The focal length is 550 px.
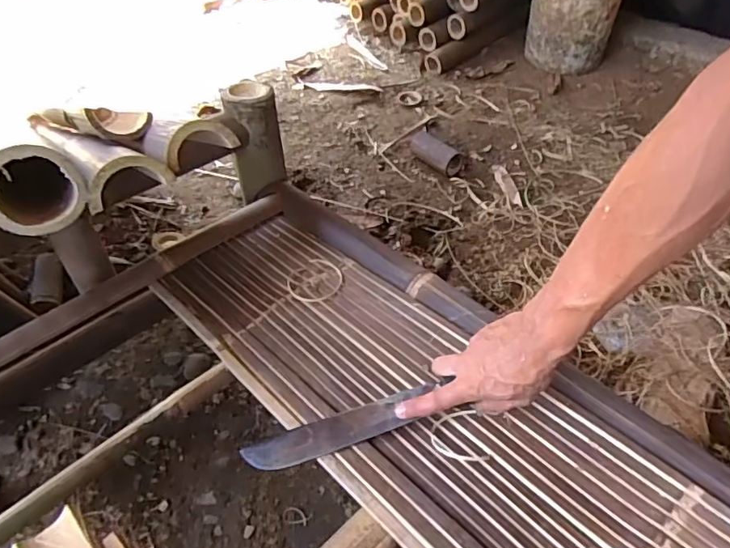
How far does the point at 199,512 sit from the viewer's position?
2.812 ft

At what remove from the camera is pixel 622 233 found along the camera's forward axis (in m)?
0.386

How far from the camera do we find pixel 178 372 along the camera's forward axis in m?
1.036

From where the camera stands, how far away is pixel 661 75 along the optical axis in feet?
5.748

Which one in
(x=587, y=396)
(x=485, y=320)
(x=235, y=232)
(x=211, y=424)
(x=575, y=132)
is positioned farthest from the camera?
(x=575, y=132)

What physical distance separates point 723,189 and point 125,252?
1.229 m

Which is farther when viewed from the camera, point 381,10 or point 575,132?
point 381,10

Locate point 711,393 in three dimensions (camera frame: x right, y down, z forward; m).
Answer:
(0.576, 0.199, 0.895)

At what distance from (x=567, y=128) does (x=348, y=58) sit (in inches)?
32.29

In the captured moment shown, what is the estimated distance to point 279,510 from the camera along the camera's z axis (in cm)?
86.3

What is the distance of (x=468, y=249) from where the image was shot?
4.154ft

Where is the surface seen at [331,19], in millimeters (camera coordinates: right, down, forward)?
(-135, -1046, 2272)

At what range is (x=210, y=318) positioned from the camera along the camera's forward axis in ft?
2.294

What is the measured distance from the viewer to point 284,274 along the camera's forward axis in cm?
75.8

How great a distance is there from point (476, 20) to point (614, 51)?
491mm

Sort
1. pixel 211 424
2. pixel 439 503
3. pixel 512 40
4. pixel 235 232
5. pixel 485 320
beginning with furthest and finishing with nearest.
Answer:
pixel 512 40 > pixel 211 424 > pixel 235 232 > pixel 485 320 > pixel 439 503

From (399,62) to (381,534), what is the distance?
1721 millimetres

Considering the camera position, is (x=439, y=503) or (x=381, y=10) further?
(x=381, y=10)

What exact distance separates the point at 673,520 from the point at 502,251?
0.818m

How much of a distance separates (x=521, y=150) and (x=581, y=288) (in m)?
1.214

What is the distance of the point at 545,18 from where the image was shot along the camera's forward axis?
1726 millimetres

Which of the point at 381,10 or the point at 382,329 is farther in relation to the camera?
the point at 381,10

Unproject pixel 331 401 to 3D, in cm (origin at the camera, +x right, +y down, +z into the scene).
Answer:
(-3.6, 13.8, 59.3)
